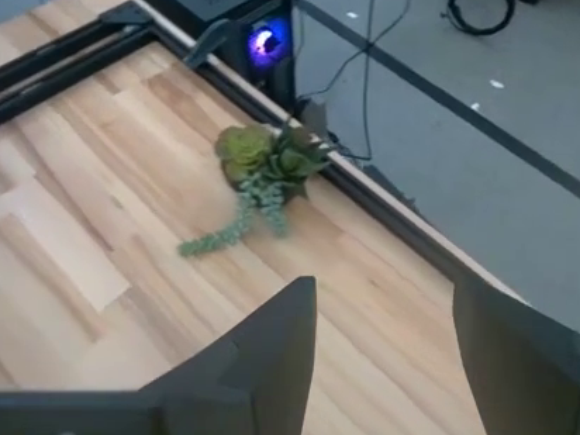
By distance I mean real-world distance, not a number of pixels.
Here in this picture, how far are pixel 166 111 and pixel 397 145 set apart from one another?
1197 mm

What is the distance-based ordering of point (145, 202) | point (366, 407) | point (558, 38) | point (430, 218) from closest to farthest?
point (366, 407)
point (145, 202)
point (430, 218)
point (558, 38)

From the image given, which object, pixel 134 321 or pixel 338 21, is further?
pixel 338 21

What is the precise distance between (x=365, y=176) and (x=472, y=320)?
489mm

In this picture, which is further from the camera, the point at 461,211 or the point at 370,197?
the point at 461,211

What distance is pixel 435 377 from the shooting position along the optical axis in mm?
460

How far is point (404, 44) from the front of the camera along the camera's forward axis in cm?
196.6

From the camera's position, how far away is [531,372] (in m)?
0.067

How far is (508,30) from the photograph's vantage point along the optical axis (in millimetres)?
1994

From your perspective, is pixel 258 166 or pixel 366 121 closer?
pixel 258 166

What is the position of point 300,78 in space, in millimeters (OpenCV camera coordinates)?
(49, -575, 1885)

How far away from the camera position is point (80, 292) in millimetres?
524

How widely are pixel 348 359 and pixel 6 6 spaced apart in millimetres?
2331

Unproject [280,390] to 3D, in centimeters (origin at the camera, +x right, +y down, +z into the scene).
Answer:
(-0.1, 2.7, 7.2)

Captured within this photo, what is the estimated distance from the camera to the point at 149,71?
0.690 metres

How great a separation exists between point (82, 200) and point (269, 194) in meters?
0.240

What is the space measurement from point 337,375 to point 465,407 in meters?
0.134

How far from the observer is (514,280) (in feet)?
4.624

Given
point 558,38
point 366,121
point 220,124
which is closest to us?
point 220,124

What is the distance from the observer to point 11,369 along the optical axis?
48.6 centimetres

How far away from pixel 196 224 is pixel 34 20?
45.6 centimetres

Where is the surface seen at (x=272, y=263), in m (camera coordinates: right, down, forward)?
(-0.018, 0.053, 0.531)

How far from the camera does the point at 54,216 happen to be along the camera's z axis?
573 millimetres
